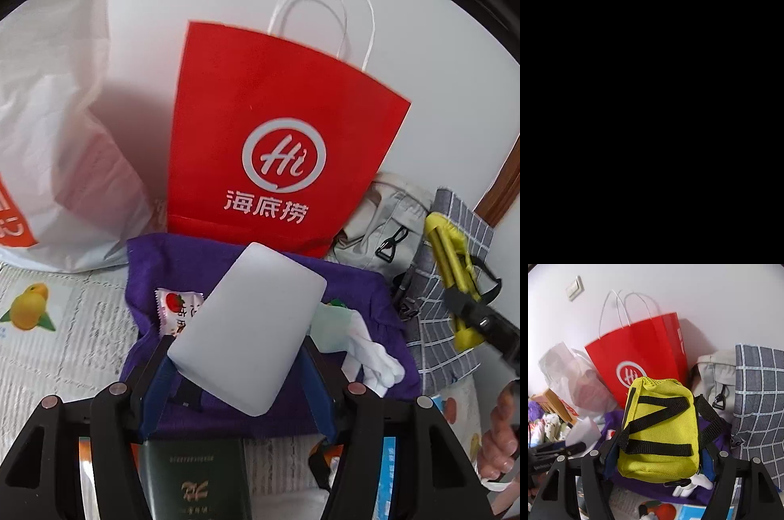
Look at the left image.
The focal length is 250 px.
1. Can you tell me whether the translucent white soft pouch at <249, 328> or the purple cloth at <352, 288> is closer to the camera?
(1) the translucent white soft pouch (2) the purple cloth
1
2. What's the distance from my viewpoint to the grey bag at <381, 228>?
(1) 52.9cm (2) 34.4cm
2
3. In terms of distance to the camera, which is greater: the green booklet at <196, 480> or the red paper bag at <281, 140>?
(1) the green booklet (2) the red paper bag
2
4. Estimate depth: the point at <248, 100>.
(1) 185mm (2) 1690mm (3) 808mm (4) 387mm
1
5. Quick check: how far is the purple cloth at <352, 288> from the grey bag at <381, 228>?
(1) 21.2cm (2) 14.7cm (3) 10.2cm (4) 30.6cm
3
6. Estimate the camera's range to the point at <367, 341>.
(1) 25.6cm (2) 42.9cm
1
